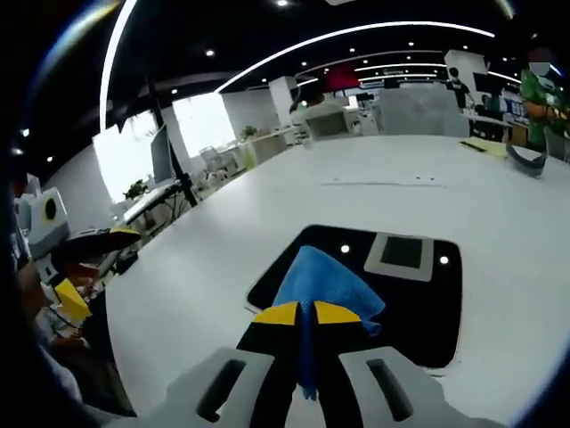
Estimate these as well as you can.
Depth of pixel (356, 210) from the viewer? Measure in centimetres.
Answer:
Approximately 30.9 cm
What's the distance between pixel (171, 191) and pixel (356, 210)? Measure in centimetres.
Answer:
Approximately 62.2 cm
the depth at pixel (212, 118)? Measure in centimetres.
Answer:
Approximately 429.5 cm
